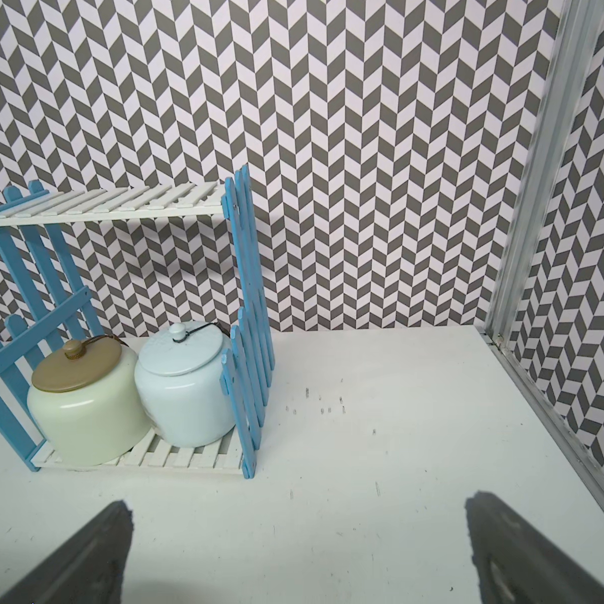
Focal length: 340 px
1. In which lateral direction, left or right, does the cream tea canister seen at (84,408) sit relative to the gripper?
left
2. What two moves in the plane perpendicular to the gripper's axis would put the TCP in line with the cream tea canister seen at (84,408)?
left: 8.9 in, down: 6.7 in
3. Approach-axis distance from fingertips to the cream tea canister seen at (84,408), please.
9.2 in
